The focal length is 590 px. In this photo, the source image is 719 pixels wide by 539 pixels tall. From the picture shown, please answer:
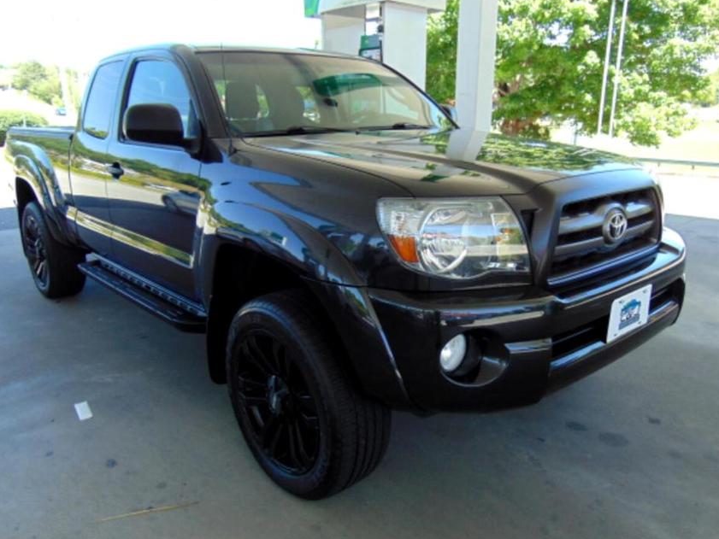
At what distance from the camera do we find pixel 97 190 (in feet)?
11.1

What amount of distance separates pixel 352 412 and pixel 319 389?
5.3 inches

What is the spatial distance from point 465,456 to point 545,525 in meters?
0.48

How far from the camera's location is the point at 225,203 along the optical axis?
2.25m

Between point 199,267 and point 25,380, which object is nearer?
point 199,267

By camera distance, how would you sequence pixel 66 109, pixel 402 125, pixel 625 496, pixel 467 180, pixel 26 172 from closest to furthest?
pixel 467 180, pixel 625 496, pixel 402 125, pixel 26 172, pixel 66 109

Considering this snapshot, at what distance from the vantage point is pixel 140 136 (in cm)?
254

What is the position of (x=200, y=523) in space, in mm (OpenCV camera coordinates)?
(-563, 899, 2081)

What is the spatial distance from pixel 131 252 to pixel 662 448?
2.74m

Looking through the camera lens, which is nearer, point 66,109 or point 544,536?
point 544,536

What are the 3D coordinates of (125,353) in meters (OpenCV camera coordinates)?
(-1.40, 0.50, 3.51)

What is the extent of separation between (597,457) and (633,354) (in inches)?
47.1

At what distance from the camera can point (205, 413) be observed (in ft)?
9.24

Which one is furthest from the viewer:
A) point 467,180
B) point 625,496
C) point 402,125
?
point 402,125

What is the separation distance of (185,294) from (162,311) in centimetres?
14

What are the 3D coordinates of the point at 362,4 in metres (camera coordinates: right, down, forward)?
(0.03, -3.16, 6.96)

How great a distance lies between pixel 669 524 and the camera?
6.78 feet

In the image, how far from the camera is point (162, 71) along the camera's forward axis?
115 inches

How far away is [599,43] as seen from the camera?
1703 cm

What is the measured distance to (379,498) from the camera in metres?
2.23

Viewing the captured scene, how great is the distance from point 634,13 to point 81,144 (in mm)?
17338

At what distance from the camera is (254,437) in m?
2.37

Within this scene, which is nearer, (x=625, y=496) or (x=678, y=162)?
(x=625, y=496)
